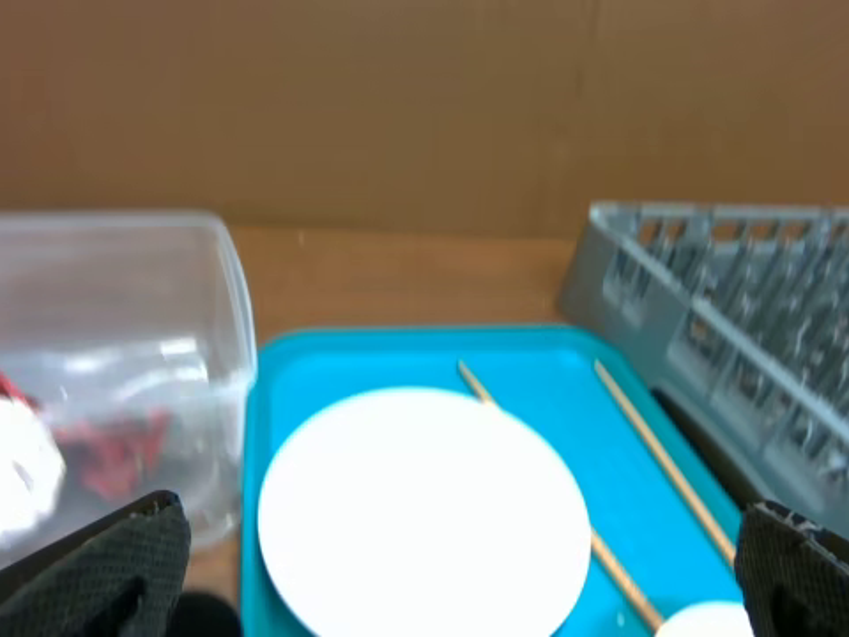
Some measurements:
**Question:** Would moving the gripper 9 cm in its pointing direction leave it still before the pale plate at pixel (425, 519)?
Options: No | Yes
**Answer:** Yes

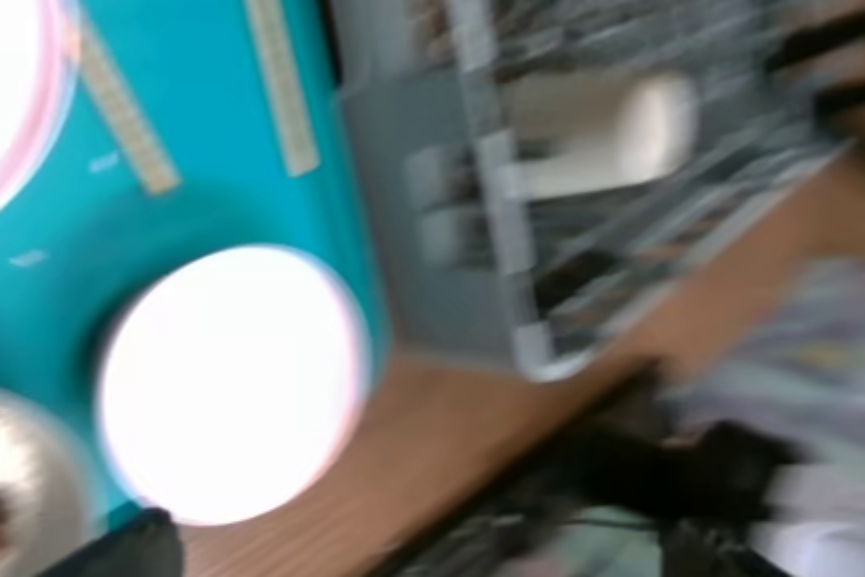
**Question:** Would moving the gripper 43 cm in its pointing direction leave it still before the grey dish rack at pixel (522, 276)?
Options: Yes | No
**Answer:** No

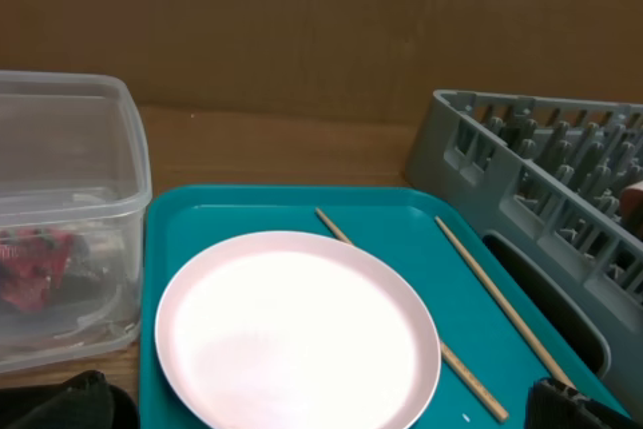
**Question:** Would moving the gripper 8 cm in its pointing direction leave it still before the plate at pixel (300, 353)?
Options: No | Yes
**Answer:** Yes

